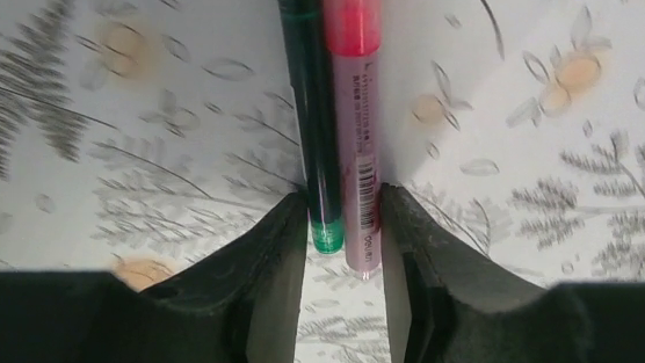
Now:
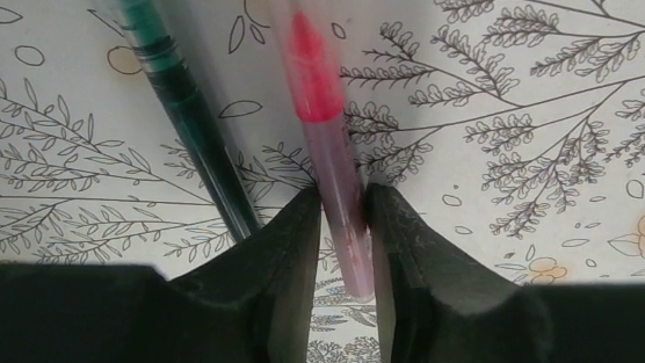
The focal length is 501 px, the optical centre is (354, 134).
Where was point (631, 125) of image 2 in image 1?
out of view
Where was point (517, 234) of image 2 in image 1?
hidden
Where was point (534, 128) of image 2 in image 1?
out of view
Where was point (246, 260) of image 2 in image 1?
on the gripper
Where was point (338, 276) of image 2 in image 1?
hidden
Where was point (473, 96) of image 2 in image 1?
[633, 192]
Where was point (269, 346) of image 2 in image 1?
on the gripper
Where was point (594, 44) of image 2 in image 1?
out of view
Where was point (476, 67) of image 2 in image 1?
out of view
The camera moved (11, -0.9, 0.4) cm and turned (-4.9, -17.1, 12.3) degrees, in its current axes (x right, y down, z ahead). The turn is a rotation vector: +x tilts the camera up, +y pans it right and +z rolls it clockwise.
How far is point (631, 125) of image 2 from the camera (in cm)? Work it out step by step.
Same point in image 1: out of view, so can't triangulate
Depth ≈ 13.6 cm
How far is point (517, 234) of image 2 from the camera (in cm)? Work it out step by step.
Same point in image 1: hidden, so can't triangulate
Depth ≈ 16.4 cm
